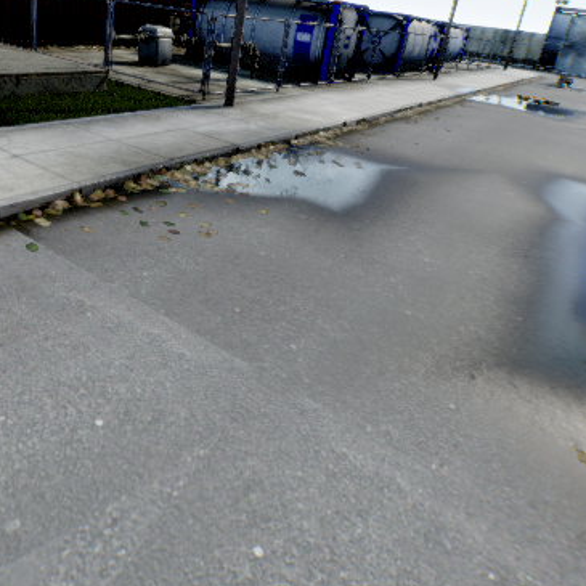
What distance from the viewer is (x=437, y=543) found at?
10.8 ft

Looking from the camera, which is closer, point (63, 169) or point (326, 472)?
point (326, 472)

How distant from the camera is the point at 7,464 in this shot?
3.00 meters

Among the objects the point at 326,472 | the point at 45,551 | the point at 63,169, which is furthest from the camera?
the point at 63,169

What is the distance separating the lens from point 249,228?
6548 mm

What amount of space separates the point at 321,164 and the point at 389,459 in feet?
23.0

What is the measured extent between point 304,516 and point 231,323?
1.86m

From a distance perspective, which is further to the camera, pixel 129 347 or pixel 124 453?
pixel 129 347

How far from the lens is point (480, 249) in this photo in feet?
24.0

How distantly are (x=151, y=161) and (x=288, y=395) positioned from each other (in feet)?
16.5

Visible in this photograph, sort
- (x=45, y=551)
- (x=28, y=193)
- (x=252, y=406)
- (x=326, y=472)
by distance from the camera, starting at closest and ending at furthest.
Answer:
1. (x=45, y=551)
2. (x=326, y=472)
3. (x=252, y=406)
4. (x=28, y=193)

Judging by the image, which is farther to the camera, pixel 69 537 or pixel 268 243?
pixel 268 243

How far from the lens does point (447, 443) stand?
13.1 ft

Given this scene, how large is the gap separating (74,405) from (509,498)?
284 centimetres

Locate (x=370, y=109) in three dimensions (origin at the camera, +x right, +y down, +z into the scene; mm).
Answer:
(2278, -5529, 15174)

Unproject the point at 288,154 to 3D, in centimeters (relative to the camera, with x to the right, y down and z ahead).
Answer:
(-11, -277, 1000)

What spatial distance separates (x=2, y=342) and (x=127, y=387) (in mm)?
1095

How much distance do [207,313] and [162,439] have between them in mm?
1504

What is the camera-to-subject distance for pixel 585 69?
180 feet

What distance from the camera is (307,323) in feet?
16.2

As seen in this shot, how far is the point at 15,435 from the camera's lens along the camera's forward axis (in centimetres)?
317

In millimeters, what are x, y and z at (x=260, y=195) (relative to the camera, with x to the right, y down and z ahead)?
(-504, -1518, 7717)

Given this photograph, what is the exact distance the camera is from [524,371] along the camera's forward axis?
4.96m
